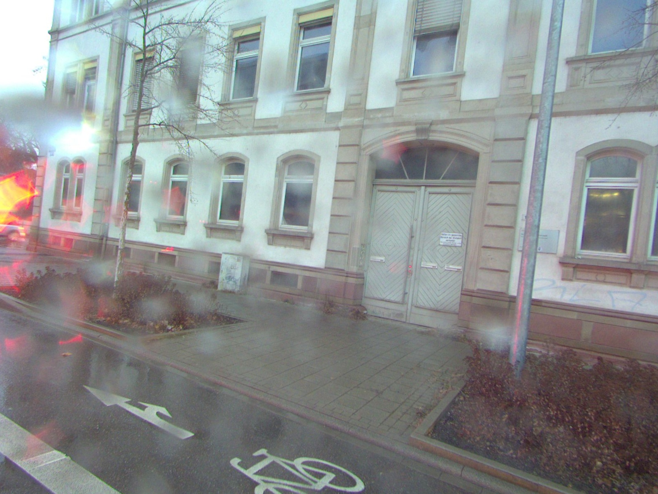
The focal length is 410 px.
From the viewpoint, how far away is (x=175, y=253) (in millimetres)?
12991

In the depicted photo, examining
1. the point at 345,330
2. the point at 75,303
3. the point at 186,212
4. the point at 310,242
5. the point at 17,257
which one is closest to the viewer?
the point at 75,303

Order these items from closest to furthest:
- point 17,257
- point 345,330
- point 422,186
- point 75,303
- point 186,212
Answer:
1. point 75,303
2. point 345,330
3. point 422,186
4. point 186,212
5. point 17,257

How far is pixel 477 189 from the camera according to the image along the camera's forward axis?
8.82 m

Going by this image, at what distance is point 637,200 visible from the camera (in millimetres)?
7574

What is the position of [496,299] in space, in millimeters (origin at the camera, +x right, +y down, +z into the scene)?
(3321, 1007, 8256)

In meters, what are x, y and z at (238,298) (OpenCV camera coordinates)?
(-2.42, 1.32, 10.70)

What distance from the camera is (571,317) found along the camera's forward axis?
769cm

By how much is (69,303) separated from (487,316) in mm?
7822

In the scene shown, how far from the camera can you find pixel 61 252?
52.3 ft

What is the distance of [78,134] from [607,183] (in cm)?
1747

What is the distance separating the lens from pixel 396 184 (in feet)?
32.7

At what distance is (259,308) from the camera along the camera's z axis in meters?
9.93

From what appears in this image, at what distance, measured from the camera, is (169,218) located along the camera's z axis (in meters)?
13.6

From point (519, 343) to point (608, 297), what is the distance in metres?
1.69

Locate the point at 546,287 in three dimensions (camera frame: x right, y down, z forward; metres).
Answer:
(4.08, 0.73, 7.84)

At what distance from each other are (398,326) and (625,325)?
13.2 feet

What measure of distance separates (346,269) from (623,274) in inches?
212

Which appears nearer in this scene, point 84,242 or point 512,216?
point 512,216

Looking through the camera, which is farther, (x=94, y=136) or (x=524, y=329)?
(x=94, y=136)

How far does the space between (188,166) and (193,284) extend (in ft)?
11.8

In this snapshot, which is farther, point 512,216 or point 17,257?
point 17,257

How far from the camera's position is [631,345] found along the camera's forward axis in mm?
7250
